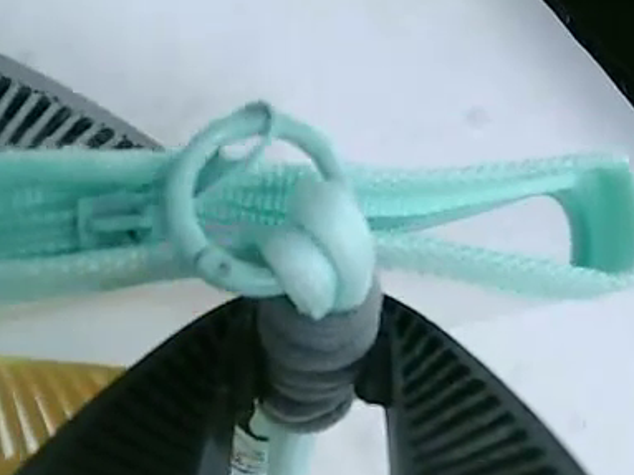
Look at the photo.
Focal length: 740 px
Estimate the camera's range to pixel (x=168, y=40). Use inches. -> 14.5 in
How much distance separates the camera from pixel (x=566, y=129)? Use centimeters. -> 44.4 cm
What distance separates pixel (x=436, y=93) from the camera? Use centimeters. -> 41.9 cm
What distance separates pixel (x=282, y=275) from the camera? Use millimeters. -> 107 mm
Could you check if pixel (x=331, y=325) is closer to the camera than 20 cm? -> yes
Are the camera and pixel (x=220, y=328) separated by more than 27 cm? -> no
